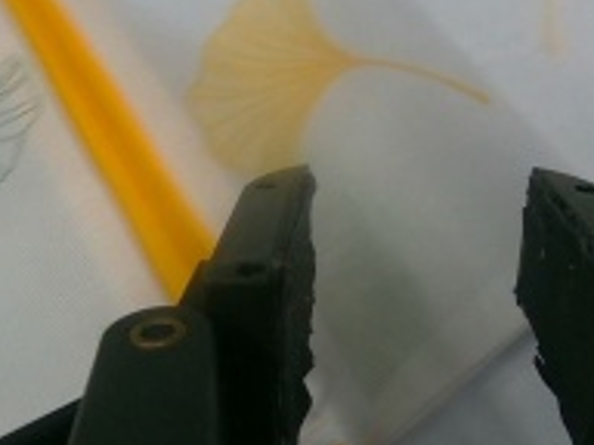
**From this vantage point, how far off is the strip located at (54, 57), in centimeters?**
15.2 centimeters.

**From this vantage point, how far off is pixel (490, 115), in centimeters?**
14.1 centimeters.

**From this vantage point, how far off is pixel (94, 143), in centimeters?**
14.5 centimeters.

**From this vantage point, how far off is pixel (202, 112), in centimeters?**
14.5 centimeters.

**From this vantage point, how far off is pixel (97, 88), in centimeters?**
14.9 centimeters.

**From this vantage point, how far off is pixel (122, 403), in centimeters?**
6.2 centimeters.

